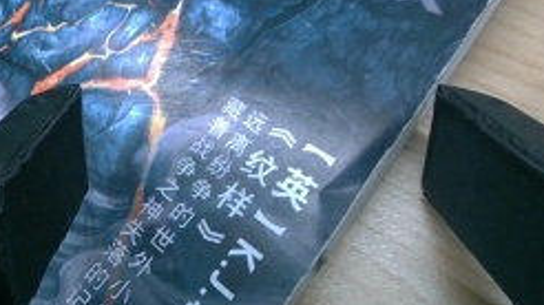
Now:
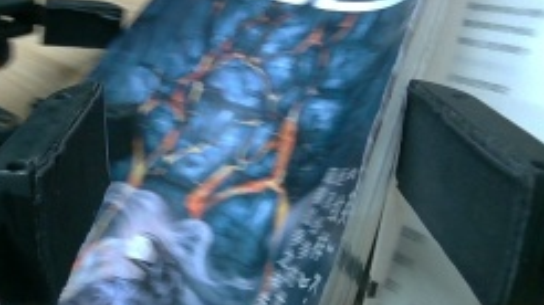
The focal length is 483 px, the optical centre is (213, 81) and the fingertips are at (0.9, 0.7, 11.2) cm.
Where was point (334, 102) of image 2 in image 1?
[233, 10]
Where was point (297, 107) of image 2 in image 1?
out of view
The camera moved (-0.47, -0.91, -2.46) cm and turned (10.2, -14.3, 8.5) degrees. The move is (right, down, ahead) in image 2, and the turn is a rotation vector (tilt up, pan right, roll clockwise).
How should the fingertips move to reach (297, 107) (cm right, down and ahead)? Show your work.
In image 1: out of view, so can't triangulate
Depth by eye ≈ 15.7 cm
Right of the camera = (x - centre x) · depth / focal length = (297 - 213) · 15.7 / 483 = 2.7 cm
Down from the camera = (y - centre y) · depth / focal length = (107 - 81) · 15.7 / 483 = 0.8 cm
From the fingertips = (right, down, depth) - fingertips = (2.7, 0.8, 15.7) - (0.9, 0.7, 11.2) = (1.8, 0.1, 4.5) cm
Would the fingertips close on that exact spot? no
